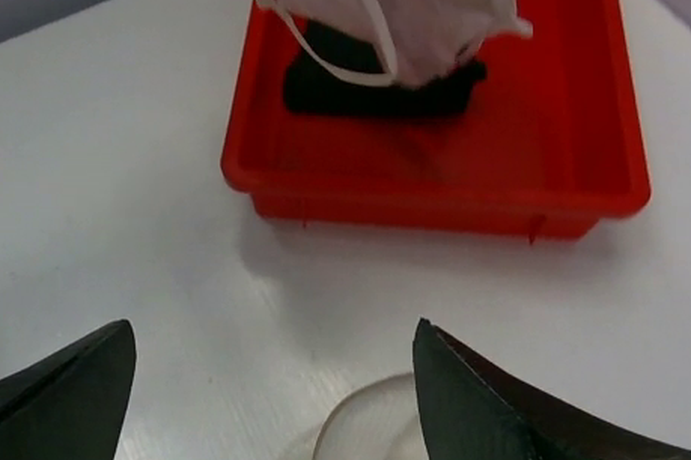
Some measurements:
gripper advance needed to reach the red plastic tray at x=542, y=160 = 11.8 inches
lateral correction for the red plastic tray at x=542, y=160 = Right
